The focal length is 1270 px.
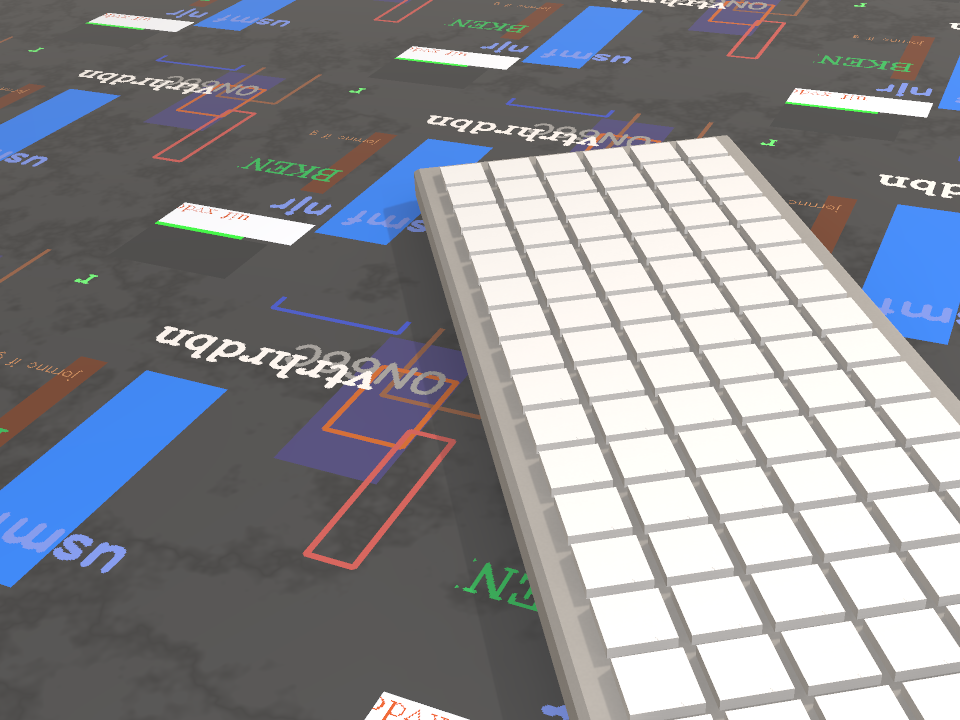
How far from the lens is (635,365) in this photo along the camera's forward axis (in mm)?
374

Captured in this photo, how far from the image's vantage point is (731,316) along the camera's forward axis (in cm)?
39.0

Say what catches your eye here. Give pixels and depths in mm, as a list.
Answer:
- keyboard (703, 440): 336 mm

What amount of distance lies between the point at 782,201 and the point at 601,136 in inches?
4.62

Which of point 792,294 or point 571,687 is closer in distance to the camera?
point 571,687

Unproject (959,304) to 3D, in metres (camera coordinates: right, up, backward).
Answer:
(0.159, 0.018, -0.422)

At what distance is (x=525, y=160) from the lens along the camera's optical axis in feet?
1.63

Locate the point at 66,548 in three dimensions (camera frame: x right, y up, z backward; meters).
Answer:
(-0.110, -0.050, -0.337)

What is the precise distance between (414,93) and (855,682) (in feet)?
1.35

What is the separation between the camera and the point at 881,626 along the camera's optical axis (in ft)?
0.91

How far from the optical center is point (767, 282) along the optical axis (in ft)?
1.33

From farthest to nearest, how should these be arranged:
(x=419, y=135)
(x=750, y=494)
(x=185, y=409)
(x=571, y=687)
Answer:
(x=419, y=135) > (x=185, y=409) > (x=750, y=494) > (x=571, y=687)

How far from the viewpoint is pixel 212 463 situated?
366 mm

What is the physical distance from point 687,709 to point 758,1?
53.6 centimetres

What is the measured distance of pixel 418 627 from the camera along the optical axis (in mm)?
306

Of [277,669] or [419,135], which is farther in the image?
[419,135]

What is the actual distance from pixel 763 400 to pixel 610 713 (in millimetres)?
119

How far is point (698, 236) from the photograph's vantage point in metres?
0.43
